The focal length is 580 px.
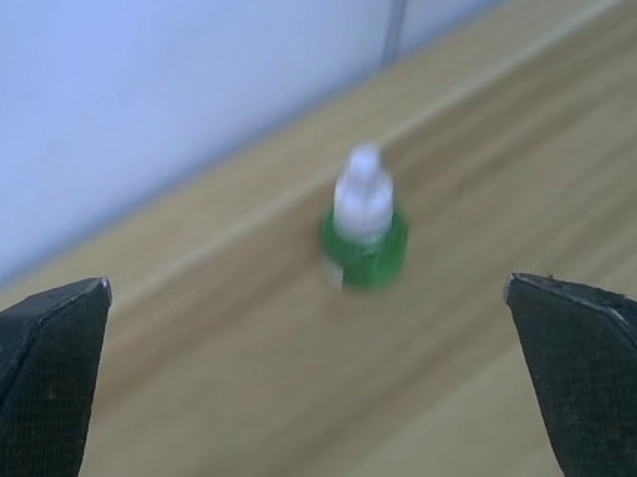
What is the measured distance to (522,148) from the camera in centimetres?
38.9

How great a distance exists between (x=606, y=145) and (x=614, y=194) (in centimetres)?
4.0

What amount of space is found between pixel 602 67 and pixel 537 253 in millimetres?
170

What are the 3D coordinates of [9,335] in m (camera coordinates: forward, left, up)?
(0.070, 0.039, -0.012)

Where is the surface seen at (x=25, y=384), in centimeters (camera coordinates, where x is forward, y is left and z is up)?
(6.4, 3.4, -1.7)

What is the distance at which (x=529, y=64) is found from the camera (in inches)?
17.01

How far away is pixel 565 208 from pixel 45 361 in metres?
0.34

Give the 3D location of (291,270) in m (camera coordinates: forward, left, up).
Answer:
(0.337, 0.016, -0.019)

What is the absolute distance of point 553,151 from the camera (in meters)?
0.39

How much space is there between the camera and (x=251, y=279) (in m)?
0.34

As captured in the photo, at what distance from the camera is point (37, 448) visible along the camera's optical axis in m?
0.07

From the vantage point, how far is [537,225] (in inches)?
13.98

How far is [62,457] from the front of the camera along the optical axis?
2.96 inches

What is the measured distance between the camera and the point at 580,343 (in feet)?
0.28

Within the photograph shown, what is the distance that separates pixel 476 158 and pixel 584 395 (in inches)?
12.52

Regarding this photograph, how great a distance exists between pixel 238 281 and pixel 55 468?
264mm

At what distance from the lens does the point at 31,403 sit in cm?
6.5

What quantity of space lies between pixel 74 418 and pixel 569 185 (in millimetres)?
350
